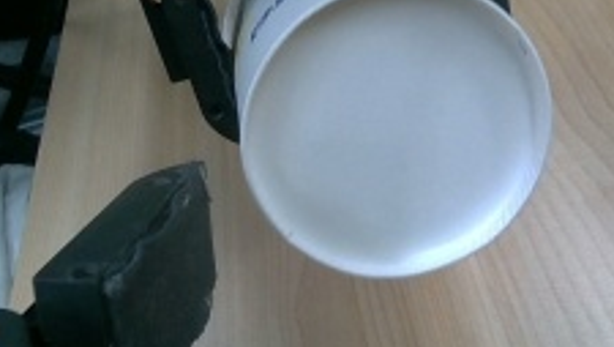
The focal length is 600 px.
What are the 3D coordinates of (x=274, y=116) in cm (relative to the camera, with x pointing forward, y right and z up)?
(10.9, -0.6, 1.0)

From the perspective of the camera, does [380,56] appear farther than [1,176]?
No

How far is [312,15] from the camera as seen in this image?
10.1cm

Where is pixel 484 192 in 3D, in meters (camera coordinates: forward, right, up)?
(0.113, 0.035, -0.004)

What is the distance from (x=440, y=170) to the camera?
11.2cm

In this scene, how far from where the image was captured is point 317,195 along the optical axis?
0.114 metres

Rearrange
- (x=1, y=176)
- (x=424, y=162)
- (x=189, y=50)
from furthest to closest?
1. (x=1, y=176)
2. (x=189, y=50)
3. (x=424, y=162)

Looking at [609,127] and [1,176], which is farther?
[1,176]

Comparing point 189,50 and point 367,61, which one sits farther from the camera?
point 189,50

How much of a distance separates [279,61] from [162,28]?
1.95 inches

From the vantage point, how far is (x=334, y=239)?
0.383ft

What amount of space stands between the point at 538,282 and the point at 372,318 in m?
0.058

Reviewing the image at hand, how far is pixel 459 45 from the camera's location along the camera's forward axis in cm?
10.3

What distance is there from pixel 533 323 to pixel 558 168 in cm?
6.4

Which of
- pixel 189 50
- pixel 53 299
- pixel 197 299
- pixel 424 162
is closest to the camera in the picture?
pixel 53 299

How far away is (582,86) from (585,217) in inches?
2.53

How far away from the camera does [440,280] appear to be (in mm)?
204

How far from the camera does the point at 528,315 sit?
0.187 metres

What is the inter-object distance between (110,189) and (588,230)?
20.0 centimetres

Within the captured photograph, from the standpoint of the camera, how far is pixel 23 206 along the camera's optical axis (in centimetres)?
32.4

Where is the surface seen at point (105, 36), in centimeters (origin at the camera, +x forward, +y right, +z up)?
(34.9, -11.3, 7.7)

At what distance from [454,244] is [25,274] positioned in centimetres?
20.7

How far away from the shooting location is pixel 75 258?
71 millimetres
